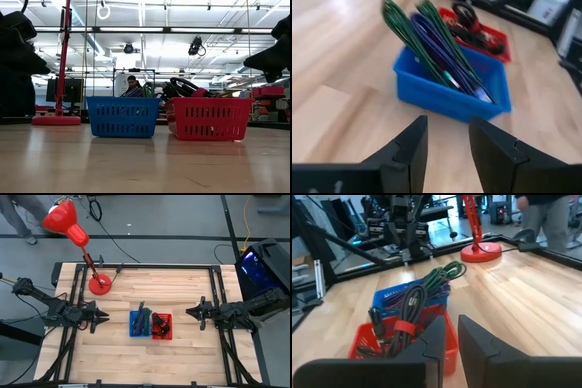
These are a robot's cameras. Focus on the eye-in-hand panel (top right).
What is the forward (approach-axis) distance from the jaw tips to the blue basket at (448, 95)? Roughly 13.2 centimetres ahead of the tips.
